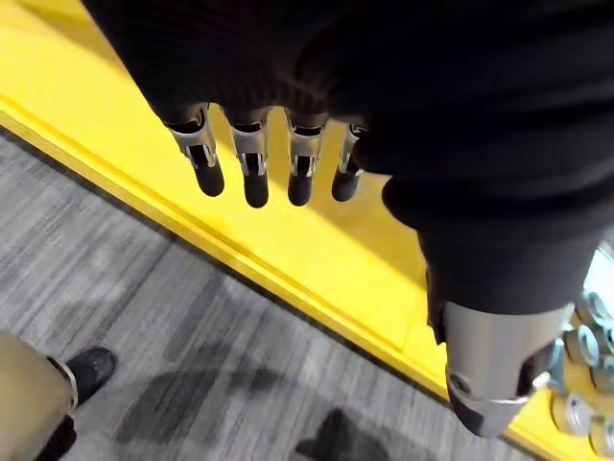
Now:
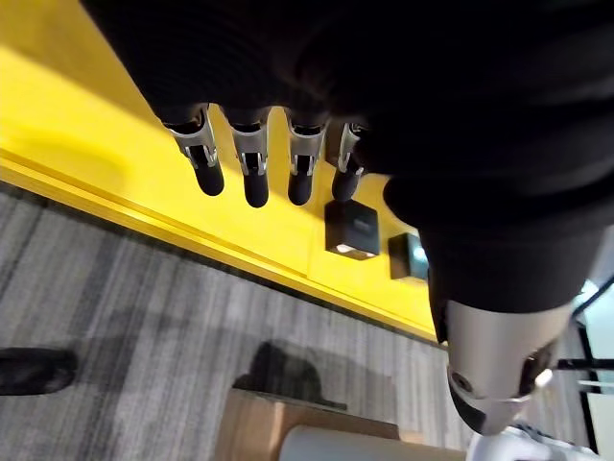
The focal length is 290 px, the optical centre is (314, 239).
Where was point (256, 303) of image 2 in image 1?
[334, 362]
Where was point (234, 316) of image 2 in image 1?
[309, 371]
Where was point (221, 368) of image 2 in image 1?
[287, 426]
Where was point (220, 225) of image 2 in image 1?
[318, 279]
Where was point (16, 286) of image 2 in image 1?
[135, 304]
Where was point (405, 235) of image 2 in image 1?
hidden
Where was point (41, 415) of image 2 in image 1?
[123, 433]
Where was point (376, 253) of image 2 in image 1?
hidden
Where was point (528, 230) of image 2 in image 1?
on the gripper
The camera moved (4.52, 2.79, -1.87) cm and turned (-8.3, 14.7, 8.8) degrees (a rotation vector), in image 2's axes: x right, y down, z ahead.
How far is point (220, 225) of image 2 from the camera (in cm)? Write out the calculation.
Same point in image 1: (318, 279)
Lens distortion: small
Without the rotation = (318, 279) rotated by (8.3, -14.7, -8.8) degrees = (246, 242)
Shift in x = 246 - 220 = 26 px
Pixels from centre = 246 - 314 = -68 px
Depth = (focal length · move right - pixels from centre · move ahead) / shift = (290 · 4.52 - (-68) · (-1.87)) / 26 = (1310.8 - 127.16) / 26 = 1183.64 / 26 = 45.5 cm
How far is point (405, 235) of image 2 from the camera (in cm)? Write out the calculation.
Same point in image 1: hidden, so can't triangulate
Depth ≈ 70.4 cm
